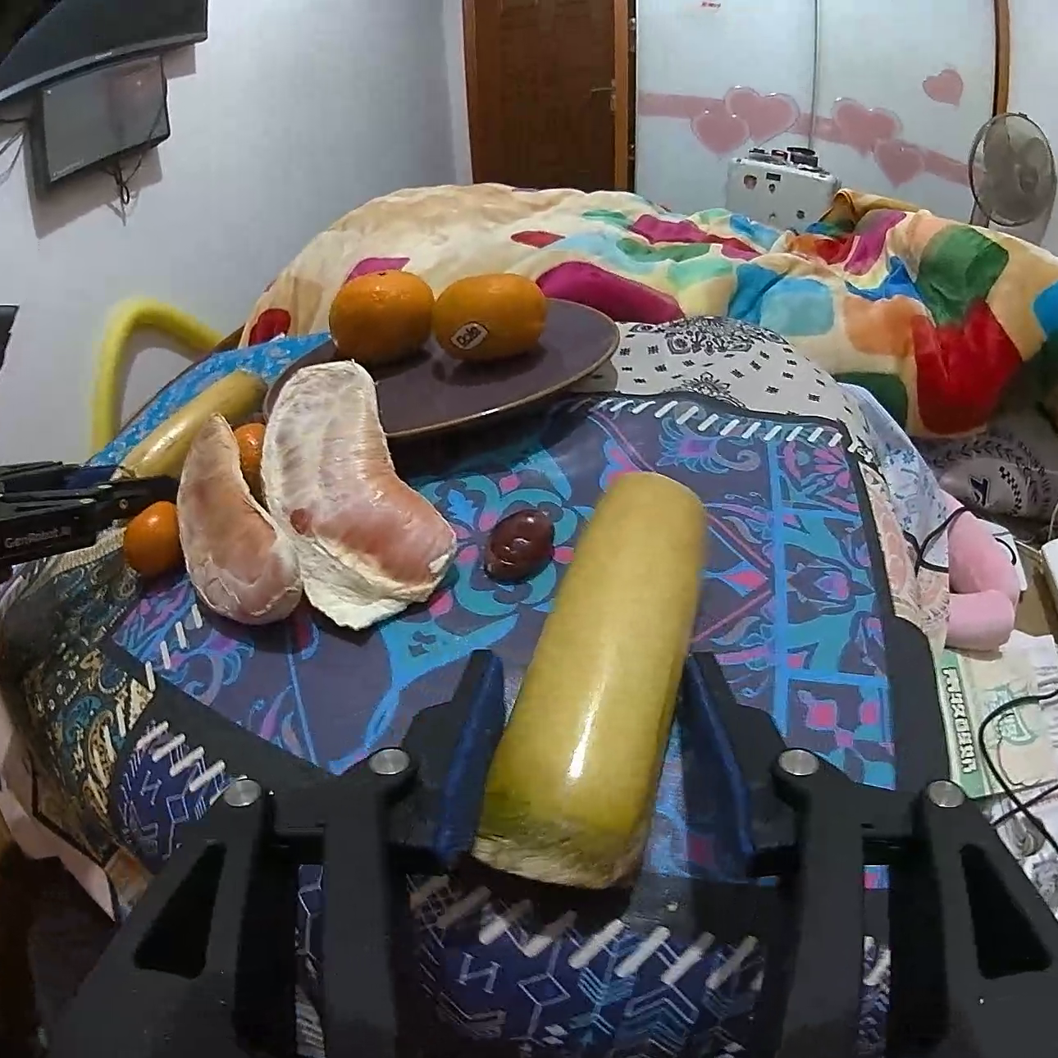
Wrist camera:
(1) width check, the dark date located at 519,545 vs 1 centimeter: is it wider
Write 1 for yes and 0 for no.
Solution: 1
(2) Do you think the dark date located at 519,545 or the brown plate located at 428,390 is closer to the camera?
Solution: From the camera's viewpoint, the closer of the dark date located at 519,545 and the brown plate located at 428,390 is the dark date.
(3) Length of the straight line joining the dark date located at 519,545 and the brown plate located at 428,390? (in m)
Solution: The distance from the dark date located at 519,545 to the brown plate located at 428,390 is 0.132 meters.
